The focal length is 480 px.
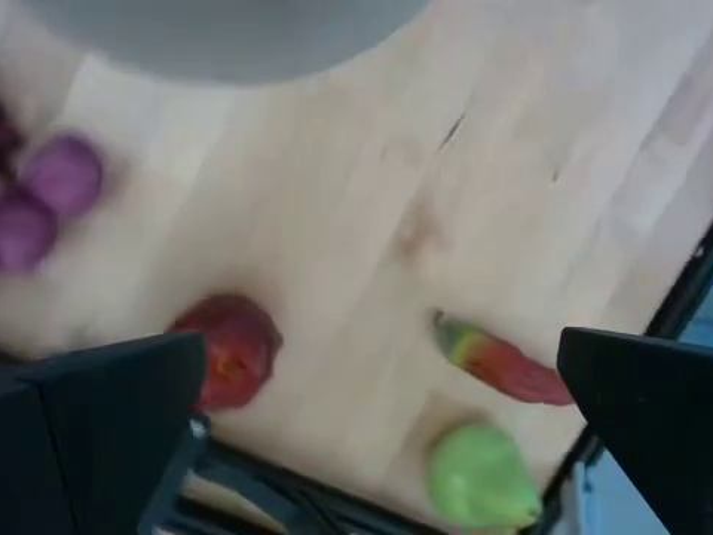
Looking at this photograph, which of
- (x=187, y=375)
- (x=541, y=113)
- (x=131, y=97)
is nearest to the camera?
(x=187, y=375)

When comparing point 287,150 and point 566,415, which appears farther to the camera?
point 566,415

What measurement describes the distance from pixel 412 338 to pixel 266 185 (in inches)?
6.40

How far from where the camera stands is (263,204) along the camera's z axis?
1.121ft

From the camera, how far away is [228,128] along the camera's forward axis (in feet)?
1.073

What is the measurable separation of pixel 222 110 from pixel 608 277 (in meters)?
0.329

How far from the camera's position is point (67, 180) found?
27.4cm

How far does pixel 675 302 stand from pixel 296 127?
345mm

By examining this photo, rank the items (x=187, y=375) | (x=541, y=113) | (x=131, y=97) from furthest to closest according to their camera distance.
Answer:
1. (x=541, y=113)
2. (x=131, y=97)
3. (x=187, y=375)

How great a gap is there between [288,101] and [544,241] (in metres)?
0.223

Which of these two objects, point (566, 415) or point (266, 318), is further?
point (566, 415)

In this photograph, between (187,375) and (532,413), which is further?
(532,413)

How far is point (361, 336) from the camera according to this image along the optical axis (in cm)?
37.5

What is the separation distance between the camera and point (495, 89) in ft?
1.167

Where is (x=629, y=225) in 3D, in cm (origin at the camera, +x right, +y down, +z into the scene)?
(22.0, -3.4, 39.7)

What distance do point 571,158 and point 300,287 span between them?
9.05 inches

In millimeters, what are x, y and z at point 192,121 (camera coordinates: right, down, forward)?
(-112, -99, 322)

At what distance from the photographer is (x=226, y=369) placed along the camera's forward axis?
273 millimetres

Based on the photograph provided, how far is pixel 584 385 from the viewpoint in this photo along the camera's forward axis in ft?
0.333

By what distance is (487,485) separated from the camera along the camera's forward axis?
34.4 centimetres

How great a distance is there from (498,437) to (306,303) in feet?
0.595

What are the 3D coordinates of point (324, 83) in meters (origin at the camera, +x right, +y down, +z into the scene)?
(-0.023, -0.127, 0.333)

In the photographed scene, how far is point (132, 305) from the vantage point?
33.9cm
